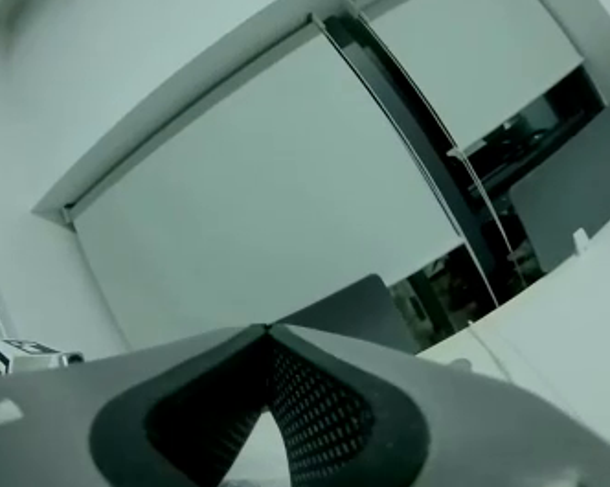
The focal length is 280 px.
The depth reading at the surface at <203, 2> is 607 millimeters.
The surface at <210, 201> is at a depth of 861 millimeters.
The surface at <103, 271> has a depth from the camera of 966 millimeters.
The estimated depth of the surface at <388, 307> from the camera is 654 millimeters.
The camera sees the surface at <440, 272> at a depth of 925 millimeters.
